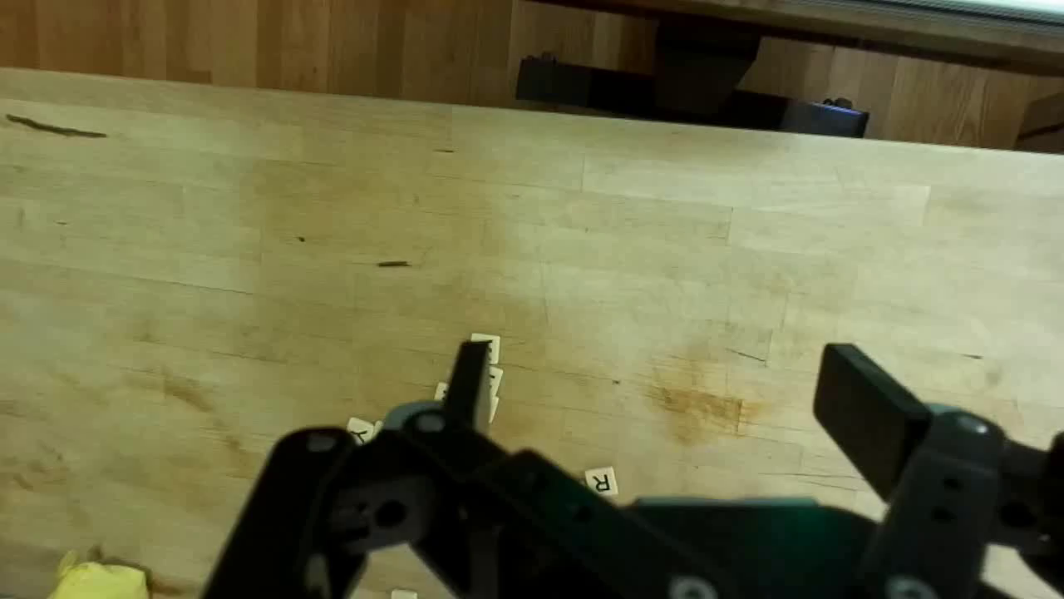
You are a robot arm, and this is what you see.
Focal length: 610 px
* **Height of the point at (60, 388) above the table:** 0.00 metres
